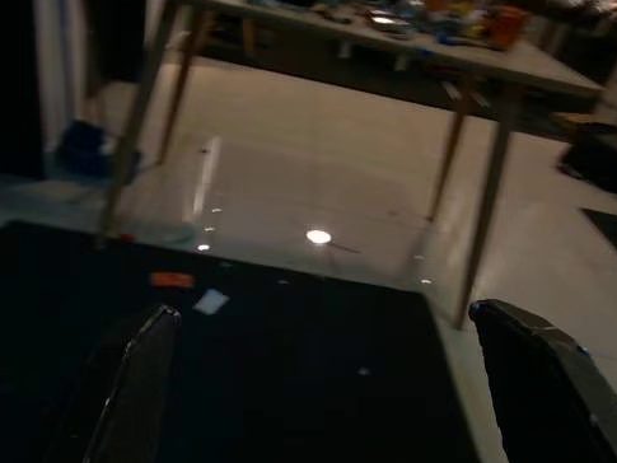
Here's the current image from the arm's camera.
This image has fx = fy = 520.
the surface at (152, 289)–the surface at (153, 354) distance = 52 inches.
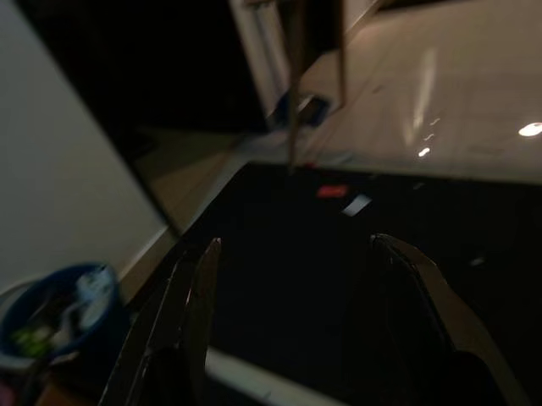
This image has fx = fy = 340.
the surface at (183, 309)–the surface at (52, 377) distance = 37 inches.
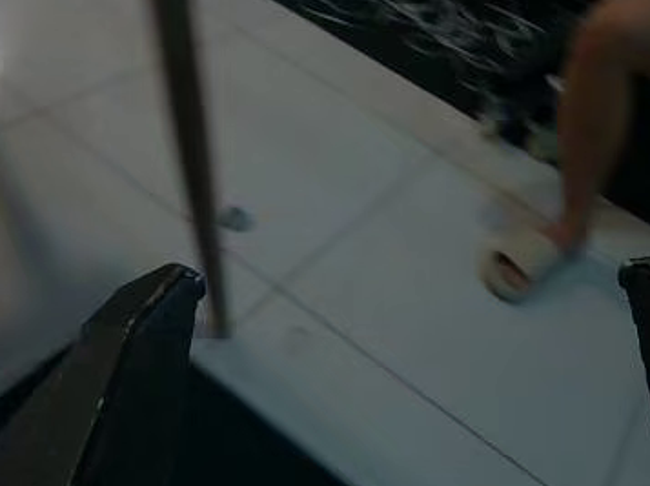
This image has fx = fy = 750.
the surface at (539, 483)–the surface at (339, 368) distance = 13 inches.
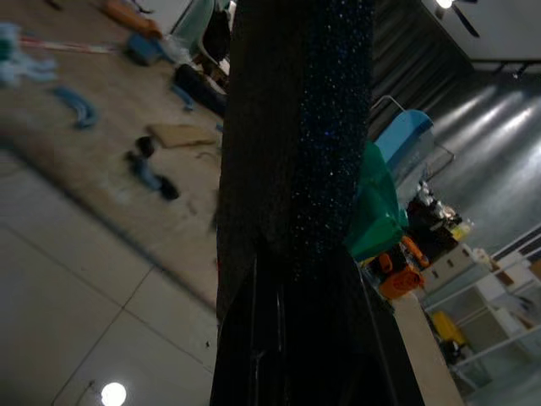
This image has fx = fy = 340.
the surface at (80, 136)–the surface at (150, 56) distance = 16 inches.
